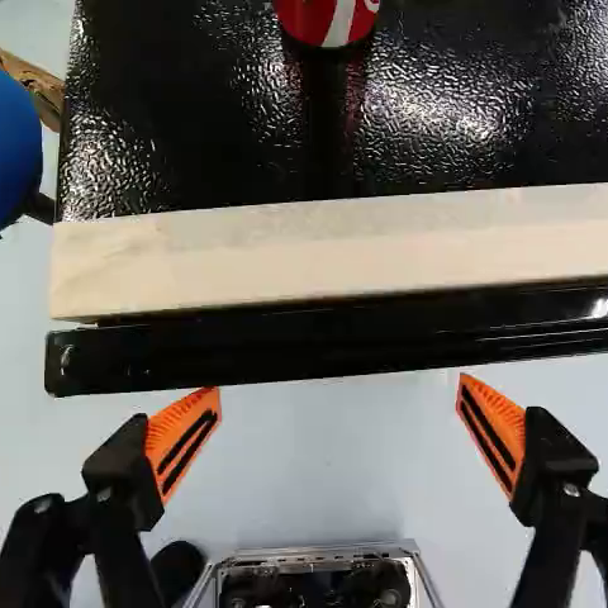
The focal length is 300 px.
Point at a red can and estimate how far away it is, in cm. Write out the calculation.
Location: (329, 24)
Endpoints: (281, 24), (373, 24)
Size in the image = 373 - 281 = 92 px
Actual size ≈ 5.0 cm
Distance = focal length * actual size / size in the image = 300 * 5.0 / 92 = 16.3 cm
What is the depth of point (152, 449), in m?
0.121
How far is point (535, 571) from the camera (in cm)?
8.1
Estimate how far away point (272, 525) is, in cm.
87.0
